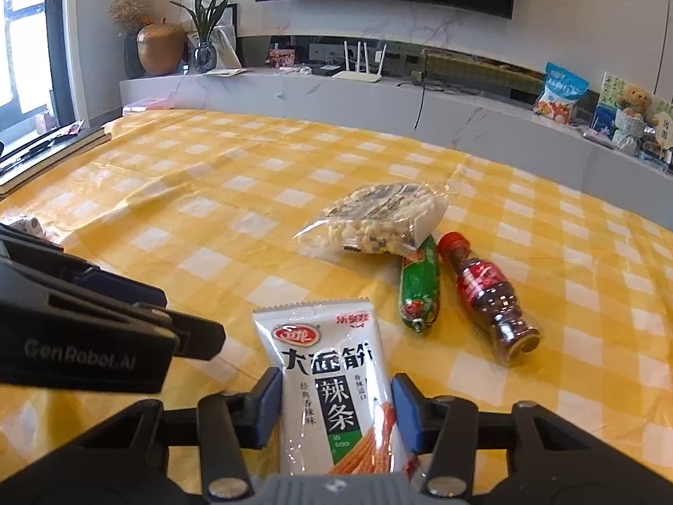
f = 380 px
[request] In a depth map coloured red for near and blue for far, would the white snack packet seen at column 328, row 379 be bluer than the green sausage-shaped stick seen at column 418, row 284?
Options: no | yes
[reply] no
[request] Towing the green sausage-shaped stick seen at column 418, row 284 and the white snack packet seen at column 328, row 379 away from the lens together, is the white snack packet seen at column 328, row 379 the trailing one?
Options: no | yes
[reply] yes
[request] Scanning the photo from top to bottom, do you reach the green sausage-shaped stick seen at column 418, row 284 before the white snack packet seen at column 328, row 379?
Options: yes | no
[reply] yes
